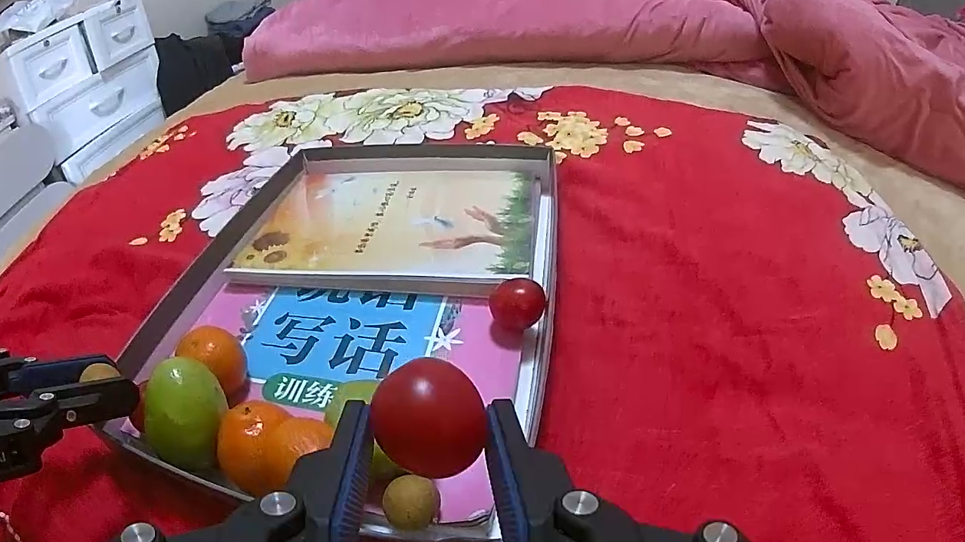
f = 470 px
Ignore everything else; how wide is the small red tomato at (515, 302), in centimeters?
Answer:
It's about 2.9 cm across.
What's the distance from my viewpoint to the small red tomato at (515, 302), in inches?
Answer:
About 9.3 in from the camera.
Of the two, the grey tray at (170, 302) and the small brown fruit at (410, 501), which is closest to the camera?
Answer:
That would be the small brown fruit.
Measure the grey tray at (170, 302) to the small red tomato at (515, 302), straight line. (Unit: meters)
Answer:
Around 0.211 m.
